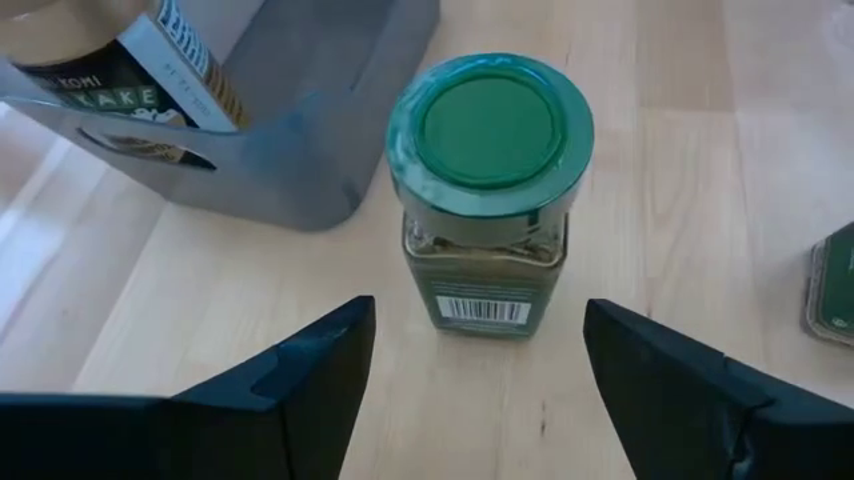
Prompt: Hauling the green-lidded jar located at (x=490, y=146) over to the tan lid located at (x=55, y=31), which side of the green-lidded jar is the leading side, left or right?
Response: left

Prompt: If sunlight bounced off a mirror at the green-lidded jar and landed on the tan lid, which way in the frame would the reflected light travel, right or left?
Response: left

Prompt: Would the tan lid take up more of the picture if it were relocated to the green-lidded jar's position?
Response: yes

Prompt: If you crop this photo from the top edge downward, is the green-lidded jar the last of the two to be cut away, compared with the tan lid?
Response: yes

